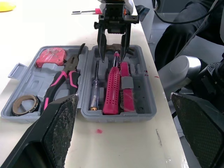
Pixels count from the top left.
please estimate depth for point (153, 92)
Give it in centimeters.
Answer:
It's 26.0 cm away.
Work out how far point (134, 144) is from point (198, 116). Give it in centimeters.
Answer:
It's about 14.4 cm.
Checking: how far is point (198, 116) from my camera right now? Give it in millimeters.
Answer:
That's 72 mm.
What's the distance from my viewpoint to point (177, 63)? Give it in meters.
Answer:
Looks like 0.411 m.
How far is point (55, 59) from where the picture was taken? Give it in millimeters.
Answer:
It's 301 mm away.
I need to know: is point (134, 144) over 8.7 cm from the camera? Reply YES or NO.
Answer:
YES
